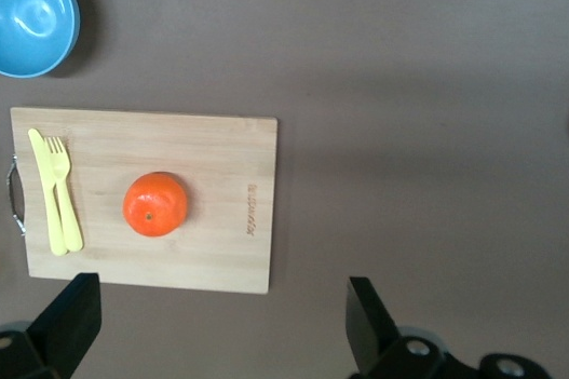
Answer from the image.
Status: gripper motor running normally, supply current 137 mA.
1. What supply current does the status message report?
The reported supply current is 137 mA.
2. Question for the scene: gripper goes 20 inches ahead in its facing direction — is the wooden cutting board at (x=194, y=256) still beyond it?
No
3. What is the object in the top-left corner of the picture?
The object in the top-left corner is a bowl.
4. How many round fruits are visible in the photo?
There is one round fruit visible in the photo.
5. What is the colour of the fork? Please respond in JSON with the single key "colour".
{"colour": "yellow"}
